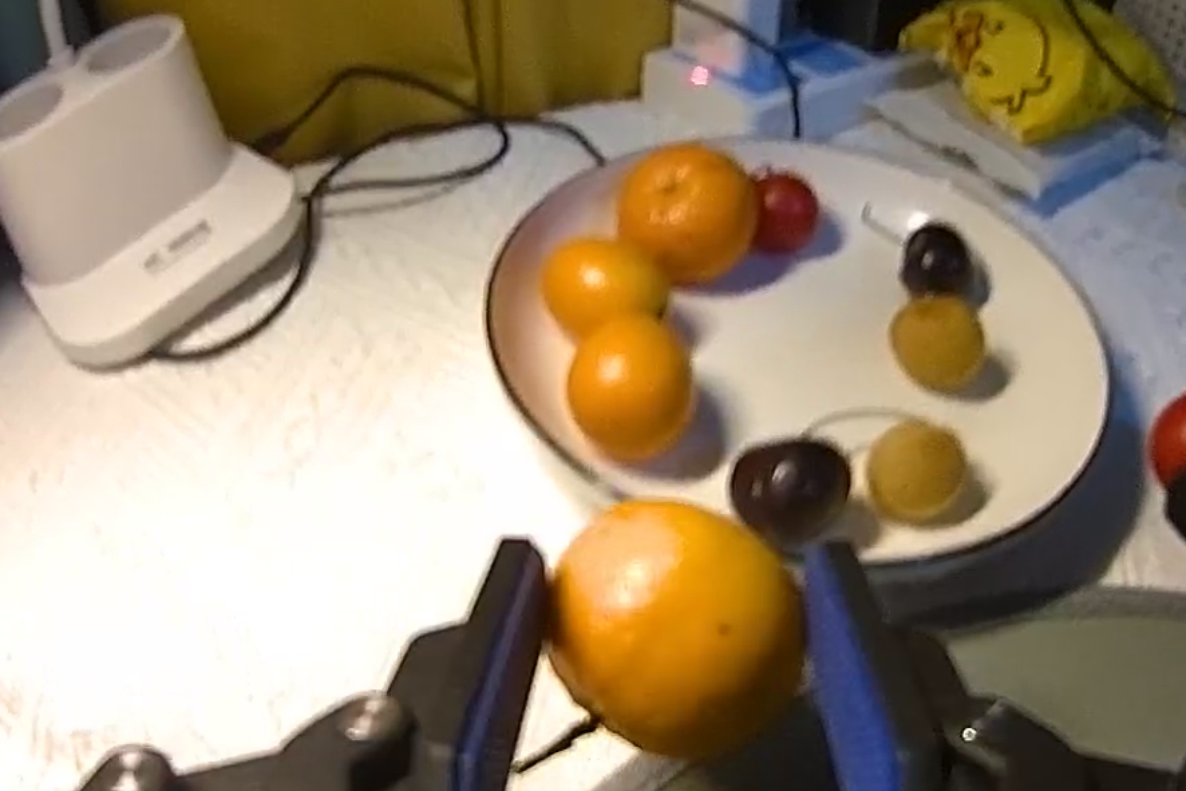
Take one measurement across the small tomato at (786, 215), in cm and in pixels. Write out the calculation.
True size ≈ 2.9 cm
Edge pixels: (786, 256), (788, 172)
Size in the image = √((788 - 786)² + (256 - 172)²) = 84 px
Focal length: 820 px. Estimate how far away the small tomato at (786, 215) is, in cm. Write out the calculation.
Depth = focal length · true size / size in the image = 820 · 2.9 / 84 = 28.3 cm
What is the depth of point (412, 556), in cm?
19.0
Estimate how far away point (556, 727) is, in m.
0.161
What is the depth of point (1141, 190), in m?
0.348
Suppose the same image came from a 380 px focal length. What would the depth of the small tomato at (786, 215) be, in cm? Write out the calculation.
Depth = focal length · true size / size in the image = 380 · 2.9 / 84 = 13.1 cm
